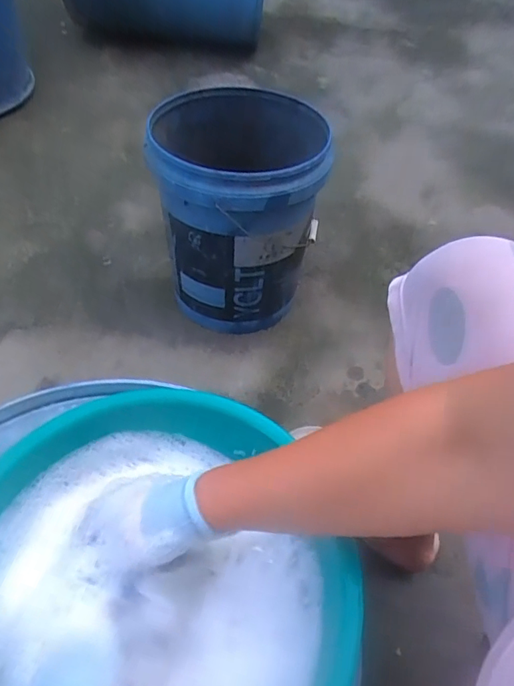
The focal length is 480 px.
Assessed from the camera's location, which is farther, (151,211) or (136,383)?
(151,211)

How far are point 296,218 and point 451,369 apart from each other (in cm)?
48.1

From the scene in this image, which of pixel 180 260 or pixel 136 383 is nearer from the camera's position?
pixel 136 383

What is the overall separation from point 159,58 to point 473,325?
191.2cm

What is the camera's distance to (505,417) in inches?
11.97

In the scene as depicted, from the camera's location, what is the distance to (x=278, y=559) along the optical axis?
1.597 ft

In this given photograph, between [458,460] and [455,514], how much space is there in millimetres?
36

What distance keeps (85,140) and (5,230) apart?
1.479ft

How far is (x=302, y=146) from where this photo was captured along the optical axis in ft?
2.91

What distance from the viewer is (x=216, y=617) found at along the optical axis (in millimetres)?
433

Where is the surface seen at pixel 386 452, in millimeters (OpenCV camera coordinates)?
(89, 76, 334)

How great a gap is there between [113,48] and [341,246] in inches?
52.43

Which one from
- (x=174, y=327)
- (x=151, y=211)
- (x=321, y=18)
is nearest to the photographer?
(x=174, y=327)

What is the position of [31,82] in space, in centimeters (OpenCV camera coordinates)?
(-71.3, -82.4, 152.7)

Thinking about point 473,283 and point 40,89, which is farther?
point 40,89

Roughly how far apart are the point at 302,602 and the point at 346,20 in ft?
7.91

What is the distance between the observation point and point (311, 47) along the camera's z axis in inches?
85.04

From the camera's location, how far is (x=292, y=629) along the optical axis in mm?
443

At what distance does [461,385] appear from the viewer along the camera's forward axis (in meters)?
0.33

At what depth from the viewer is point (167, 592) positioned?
0.43 m

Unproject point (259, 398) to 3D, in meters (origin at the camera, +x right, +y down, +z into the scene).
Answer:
(0.006, 0.107, 0.930)

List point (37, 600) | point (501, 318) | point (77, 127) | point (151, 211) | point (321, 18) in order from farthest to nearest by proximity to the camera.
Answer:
point (321, 18)
point (77, 127)
point (151, 211)
point (37, 600)
point (501, 318)

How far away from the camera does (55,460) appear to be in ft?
1.58
